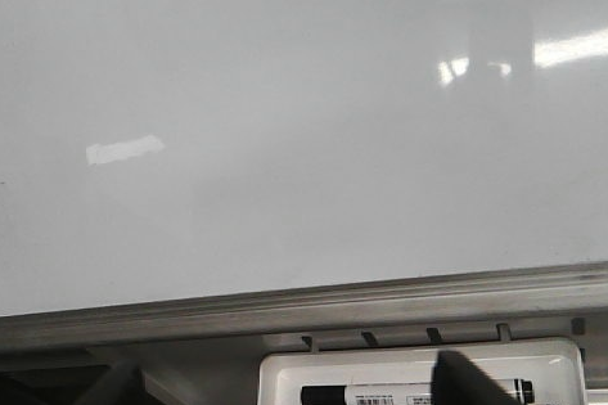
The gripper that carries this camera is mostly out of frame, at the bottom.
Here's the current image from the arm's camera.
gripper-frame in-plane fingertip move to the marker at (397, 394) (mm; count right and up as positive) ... +74, -168
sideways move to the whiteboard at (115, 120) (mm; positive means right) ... -74
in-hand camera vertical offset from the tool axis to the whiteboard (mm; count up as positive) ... +19
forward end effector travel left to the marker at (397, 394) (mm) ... 242
